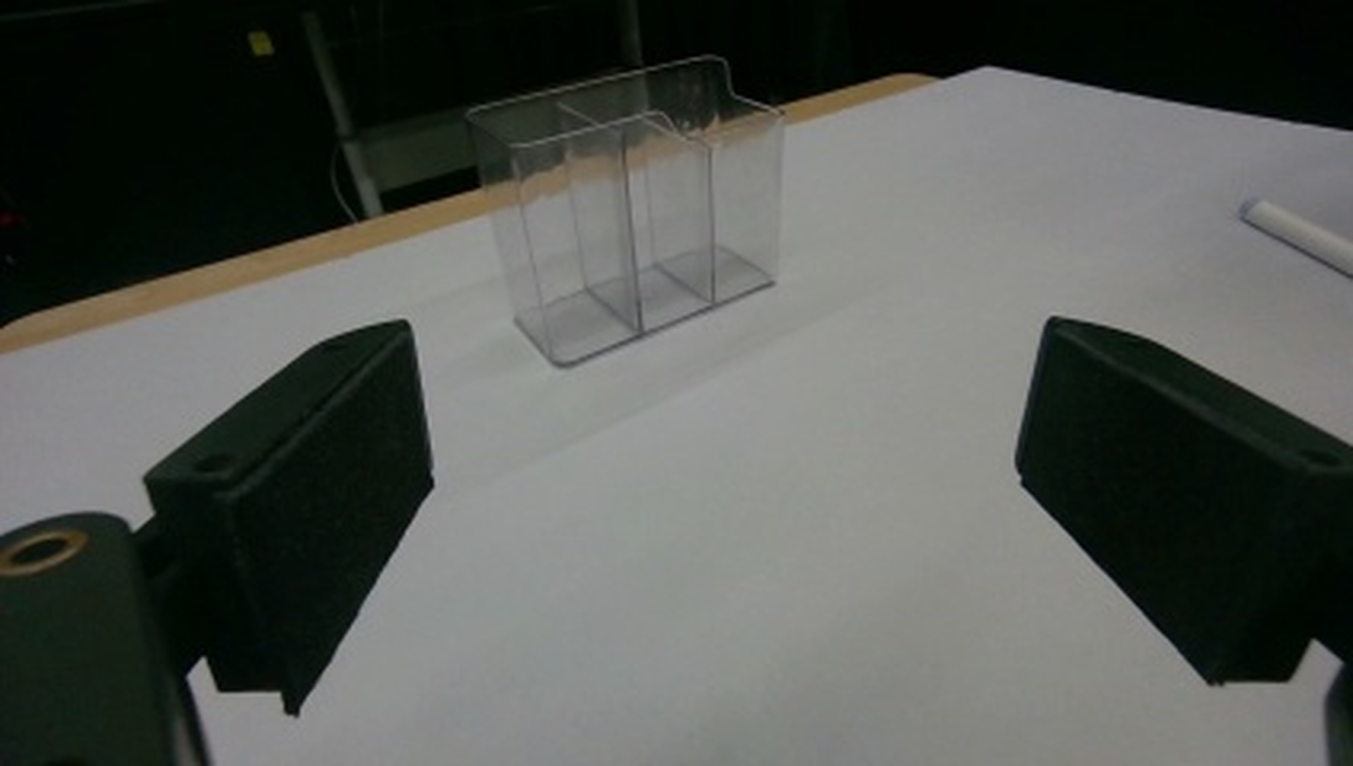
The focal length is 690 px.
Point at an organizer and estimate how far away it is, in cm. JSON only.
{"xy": [627, 157], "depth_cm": 27.5}
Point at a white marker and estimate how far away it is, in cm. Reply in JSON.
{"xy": [1265, 215], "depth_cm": 37.0}
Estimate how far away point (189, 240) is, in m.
1.647
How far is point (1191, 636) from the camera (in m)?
0.070
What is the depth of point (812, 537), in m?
0.224
